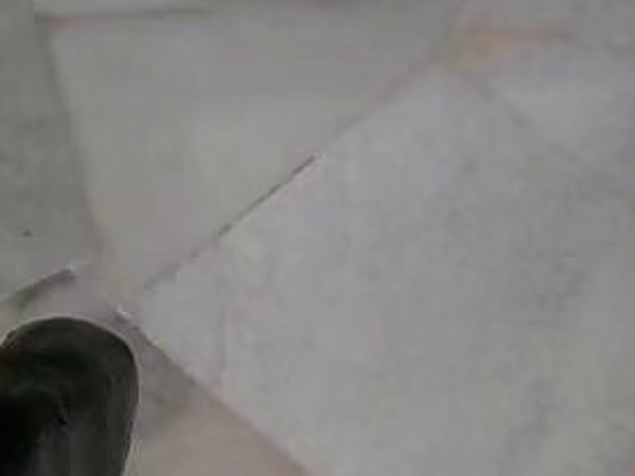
From where the picture was taken, the marble floor at pixel column 385, row 89 is about 0.670 m away.
In camera coordinates, point column 579, row 347 has a depth of 0.650 m.
The actual distance between the marble floor at pixel column 385, row 89 and point column 570, row 190 is close to 0.149 m.
In this image, the depth of point column 570, row 190 is roughly 0.638 m.
A string stretched from point column 192, row 358 to point column 579, row 347 would measure 0.305 m.
The estimated depth of point column 499, row 69 from the camera is 0.643 m.
